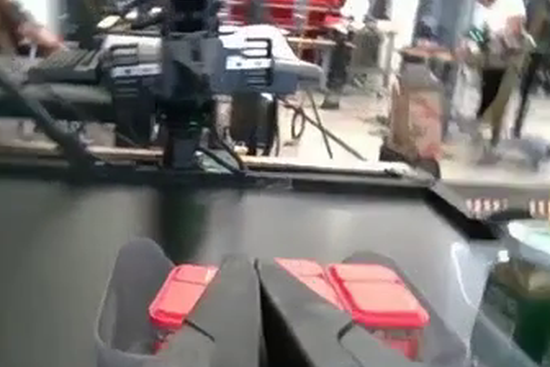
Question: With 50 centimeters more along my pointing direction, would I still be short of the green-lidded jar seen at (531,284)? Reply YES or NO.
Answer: NO

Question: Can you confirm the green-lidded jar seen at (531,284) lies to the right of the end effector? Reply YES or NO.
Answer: YES

